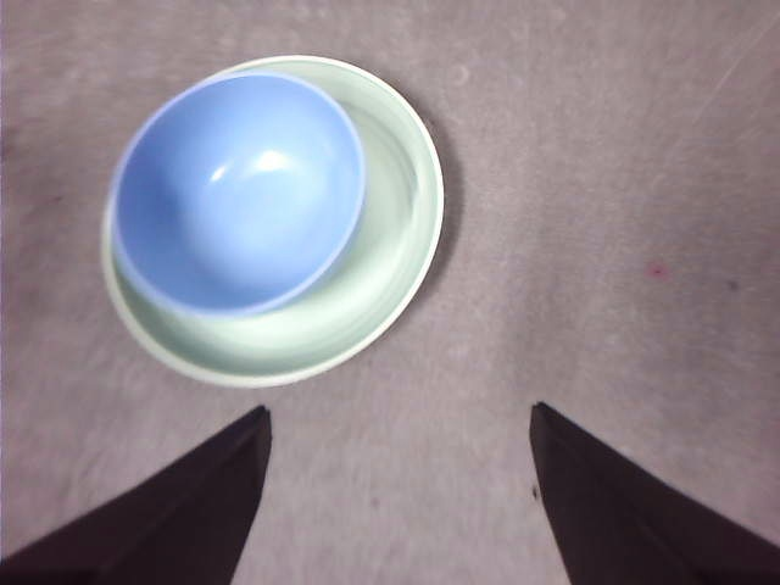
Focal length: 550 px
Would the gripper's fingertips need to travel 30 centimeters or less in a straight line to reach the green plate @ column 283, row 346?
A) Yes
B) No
A
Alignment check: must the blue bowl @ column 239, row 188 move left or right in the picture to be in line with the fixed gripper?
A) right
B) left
A
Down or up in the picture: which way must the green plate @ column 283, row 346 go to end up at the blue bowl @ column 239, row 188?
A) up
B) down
A
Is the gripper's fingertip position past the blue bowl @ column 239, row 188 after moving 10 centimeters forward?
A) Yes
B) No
B
